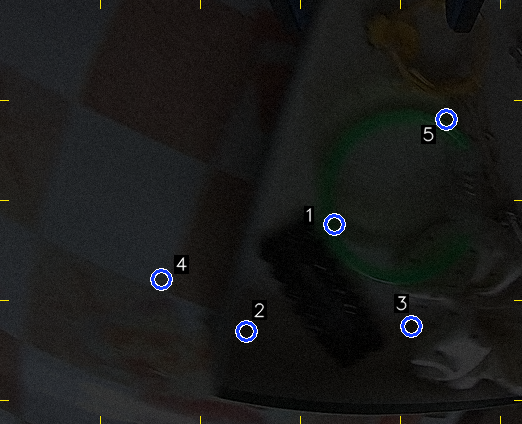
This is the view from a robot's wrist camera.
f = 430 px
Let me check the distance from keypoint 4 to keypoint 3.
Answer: 0.126 metres
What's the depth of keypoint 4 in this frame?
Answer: 0.194 metres
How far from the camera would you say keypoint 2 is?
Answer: 0.200 metres
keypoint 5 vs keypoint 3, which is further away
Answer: keypoint 3
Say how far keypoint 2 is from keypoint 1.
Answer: 0.070 metres
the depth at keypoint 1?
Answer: 0.174 metres
